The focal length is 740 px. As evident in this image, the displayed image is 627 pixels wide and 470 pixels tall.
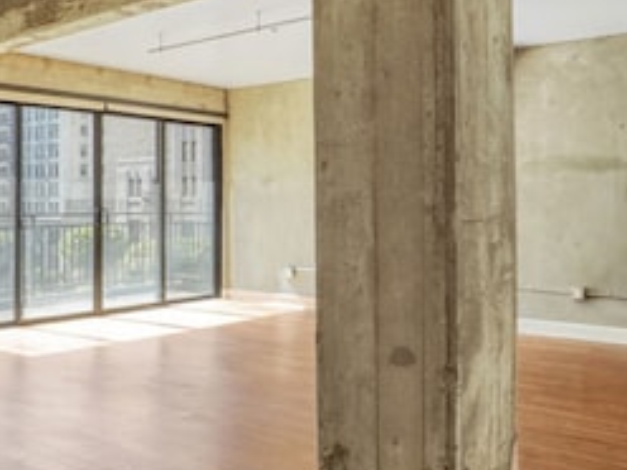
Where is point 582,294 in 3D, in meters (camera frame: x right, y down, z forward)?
(2.45, 0.53, 7.09)

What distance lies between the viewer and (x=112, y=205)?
28.4 ft

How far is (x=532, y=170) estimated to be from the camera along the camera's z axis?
7.38 metres

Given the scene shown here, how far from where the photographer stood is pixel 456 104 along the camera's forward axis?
263 centimetres

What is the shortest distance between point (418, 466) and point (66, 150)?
6.41 meters

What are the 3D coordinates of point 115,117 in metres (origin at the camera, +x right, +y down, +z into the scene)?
(-2.37, -1.40, 8.60)

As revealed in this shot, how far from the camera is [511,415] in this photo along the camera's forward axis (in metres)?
3.07

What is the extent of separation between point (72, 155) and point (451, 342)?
6460mm

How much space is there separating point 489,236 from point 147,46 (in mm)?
5336

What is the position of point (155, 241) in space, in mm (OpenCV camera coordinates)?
(-2029, 65, 9335)

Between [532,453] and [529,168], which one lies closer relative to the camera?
[532,453]

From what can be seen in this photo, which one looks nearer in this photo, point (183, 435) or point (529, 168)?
point (183, 435)

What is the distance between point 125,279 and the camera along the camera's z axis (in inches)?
350

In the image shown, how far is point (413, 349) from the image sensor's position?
8.96 feet

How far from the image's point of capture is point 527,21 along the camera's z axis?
6.36 m

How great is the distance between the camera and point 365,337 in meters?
2.86

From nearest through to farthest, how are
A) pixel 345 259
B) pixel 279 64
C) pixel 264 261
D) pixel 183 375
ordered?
1. pixel 345 259
2. pixel 183 375
3. pixel 279 64
4. pixel 264 261

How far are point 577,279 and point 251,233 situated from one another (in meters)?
4.35

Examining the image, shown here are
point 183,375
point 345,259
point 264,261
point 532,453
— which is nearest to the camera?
point 345,259

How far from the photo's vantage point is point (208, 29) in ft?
21.5

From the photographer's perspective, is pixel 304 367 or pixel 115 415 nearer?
pixel 115 415

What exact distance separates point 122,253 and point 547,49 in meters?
5.22

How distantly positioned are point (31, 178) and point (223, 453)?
195 inches
